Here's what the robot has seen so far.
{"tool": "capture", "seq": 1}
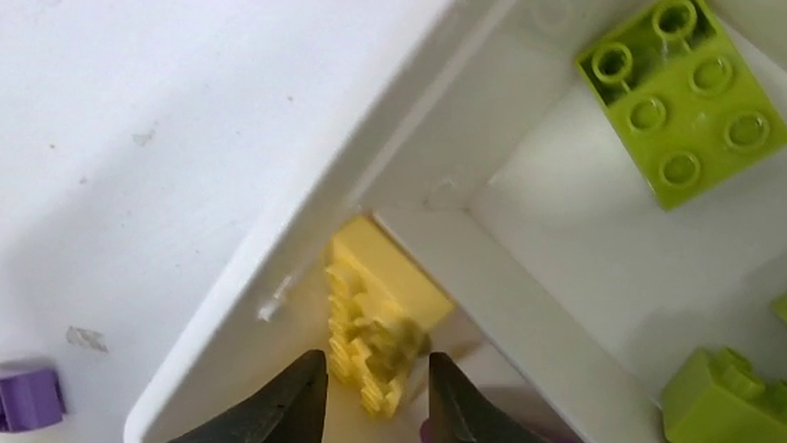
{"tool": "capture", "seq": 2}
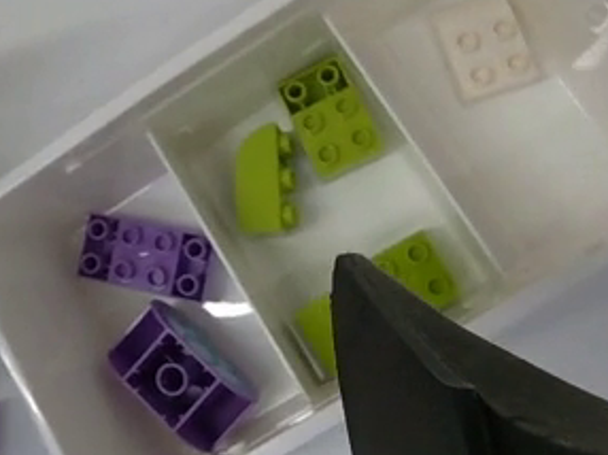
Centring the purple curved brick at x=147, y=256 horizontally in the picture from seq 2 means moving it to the right.
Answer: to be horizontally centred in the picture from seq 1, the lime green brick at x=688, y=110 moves left.
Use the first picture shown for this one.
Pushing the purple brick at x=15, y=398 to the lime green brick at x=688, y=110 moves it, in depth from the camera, closer
